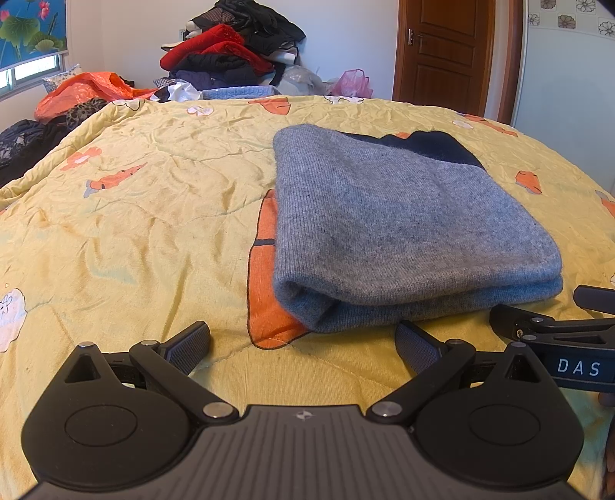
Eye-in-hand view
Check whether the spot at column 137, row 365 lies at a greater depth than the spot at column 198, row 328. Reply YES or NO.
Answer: NO
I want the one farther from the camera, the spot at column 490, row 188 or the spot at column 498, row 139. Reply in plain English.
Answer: Between the spot at column 498, row 139 and the spot at column 490, row 188, the one that lies farther from the camera is the spot at column 498, row 139.
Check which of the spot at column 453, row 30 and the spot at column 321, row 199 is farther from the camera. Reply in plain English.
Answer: In this photo, of the spot at column 453, row 30 and the spot at column 321, row 199, the more distant one is the spot at column 453, row 30.
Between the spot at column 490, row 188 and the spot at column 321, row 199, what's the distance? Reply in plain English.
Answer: The estimated distance from the spot at column 321, row 199 to the spot at column 490, row 188 is 0.14 metres.
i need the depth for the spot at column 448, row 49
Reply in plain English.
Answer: The camera sees the spot at column 448, row 49 at a depth of 1.70 metres.
